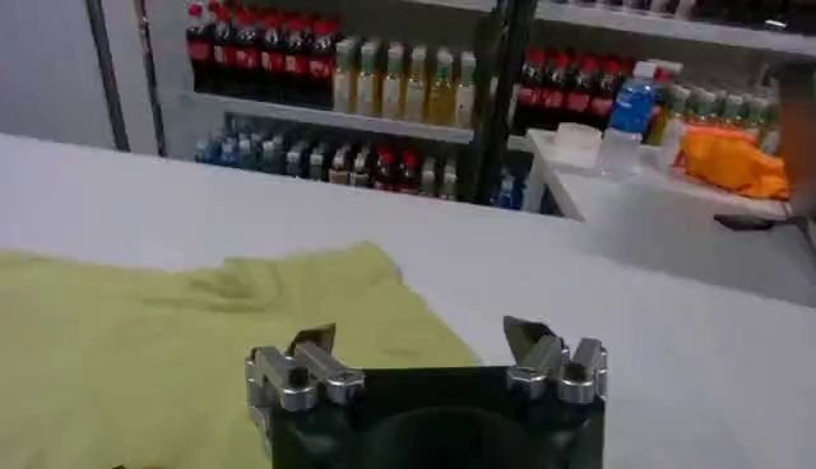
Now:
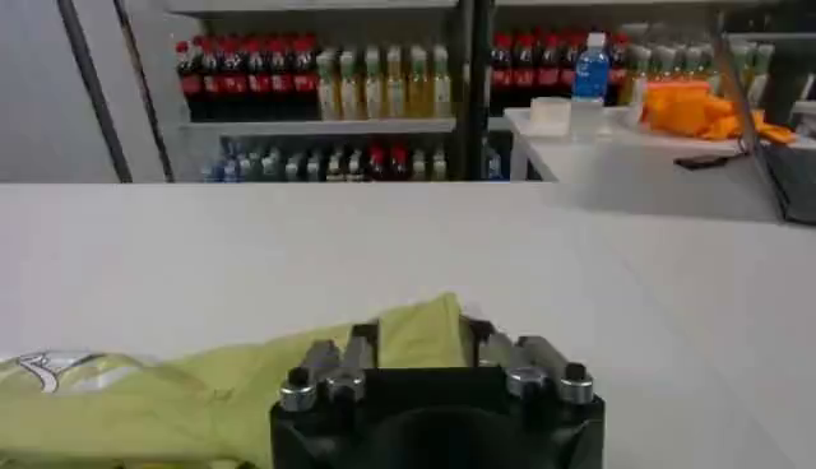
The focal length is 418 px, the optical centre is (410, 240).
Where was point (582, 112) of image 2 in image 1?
[614, 146]
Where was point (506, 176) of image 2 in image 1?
[518, 200]
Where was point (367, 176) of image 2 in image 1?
[372, 177]
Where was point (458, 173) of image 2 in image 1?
[468, 190]
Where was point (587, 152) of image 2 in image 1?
[615, 190]
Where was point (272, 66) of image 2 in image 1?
[288, 46]
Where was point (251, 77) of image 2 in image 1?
[264, 53]
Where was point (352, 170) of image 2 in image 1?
[357, 168]
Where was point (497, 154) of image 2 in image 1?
[512, 175]
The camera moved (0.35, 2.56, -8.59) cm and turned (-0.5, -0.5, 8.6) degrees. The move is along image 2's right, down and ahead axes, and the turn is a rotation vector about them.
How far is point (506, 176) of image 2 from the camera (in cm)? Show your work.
Same point in image 1: (518, 200)
Lens distortion: small
Without the rotation = (518, 200) rotated by (0.5, 0.5, -8.6) degrees = (515, 180)
Parallax in x = 515 - 506 = 9 px, too small to triangulate
Depth ≈ 134.8 cm
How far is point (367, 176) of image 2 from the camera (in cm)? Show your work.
Same point in image 1: (372, 177)
Lens distortion: small
Without the rotation = (372, 177) rotated by (0.5, 0.5, -8.6) degrees = (366, 179)
Parallax in y = 179 - 176 = 3 px, too small to triangulate
Depth ≈ 138.6 cm
